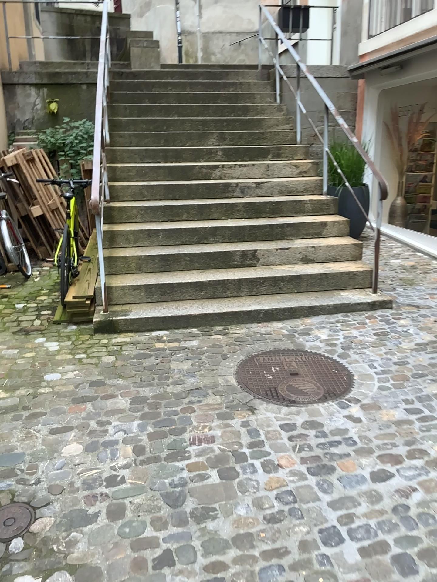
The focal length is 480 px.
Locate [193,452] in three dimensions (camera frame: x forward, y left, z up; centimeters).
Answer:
(230, 11, -80)

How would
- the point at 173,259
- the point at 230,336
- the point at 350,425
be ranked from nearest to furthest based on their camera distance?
the point at 350,425 < the point at 230,336 < the point at 173,259

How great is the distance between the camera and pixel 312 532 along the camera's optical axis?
1.85m

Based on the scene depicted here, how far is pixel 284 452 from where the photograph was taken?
229 cm

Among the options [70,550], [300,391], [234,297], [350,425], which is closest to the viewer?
[70,550]

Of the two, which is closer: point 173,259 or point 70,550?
point 70,550

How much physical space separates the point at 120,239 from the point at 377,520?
3.24 meters

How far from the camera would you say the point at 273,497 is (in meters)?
2.02

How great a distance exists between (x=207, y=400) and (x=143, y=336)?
0.96 metres

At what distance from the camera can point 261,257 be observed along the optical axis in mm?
4398

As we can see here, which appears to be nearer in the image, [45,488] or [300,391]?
[45,488]

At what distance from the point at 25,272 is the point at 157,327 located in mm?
1765

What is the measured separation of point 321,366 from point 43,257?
2980mm

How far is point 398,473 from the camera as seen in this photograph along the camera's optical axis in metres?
2.12

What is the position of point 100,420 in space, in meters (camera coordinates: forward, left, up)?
(2.54, 0.62, -0.71)

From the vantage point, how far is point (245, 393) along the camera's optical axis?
283 cm

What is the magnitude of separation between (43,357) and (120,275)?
3.57 ft

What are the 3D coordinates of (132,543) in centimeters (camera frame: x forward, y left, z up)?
(181, 32, -97)

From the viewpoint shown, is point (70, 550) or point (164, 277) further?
point (164, 277)

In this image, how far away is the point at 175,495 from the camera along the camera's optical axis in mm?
2035

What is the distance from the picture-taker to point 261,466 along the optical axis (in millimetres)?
2201

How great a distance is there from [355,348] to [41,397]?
80.5 inches

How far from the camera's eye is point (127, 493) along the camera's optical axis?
205 centimetres
